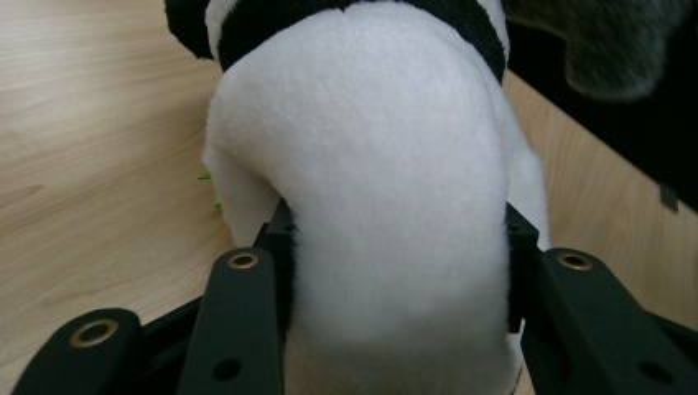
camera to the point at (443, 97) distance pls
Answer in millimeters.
81 mm
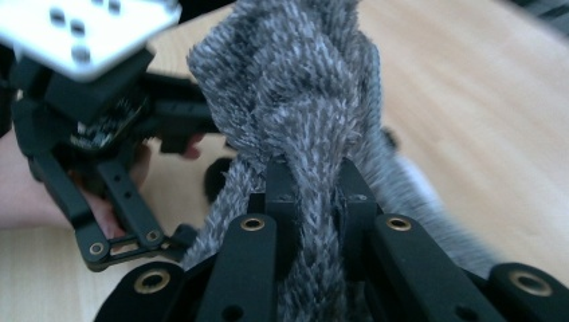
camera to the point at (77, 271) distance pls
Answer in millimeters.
242 mm
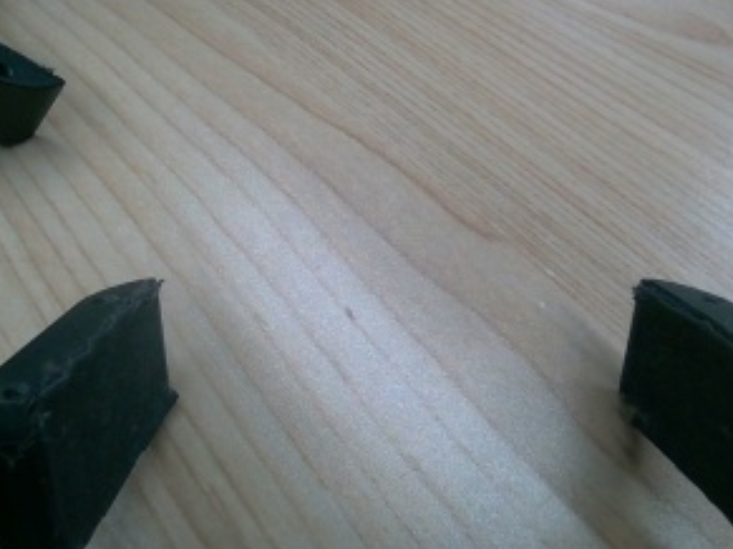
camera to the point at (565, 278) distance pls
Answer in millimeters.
112 mm
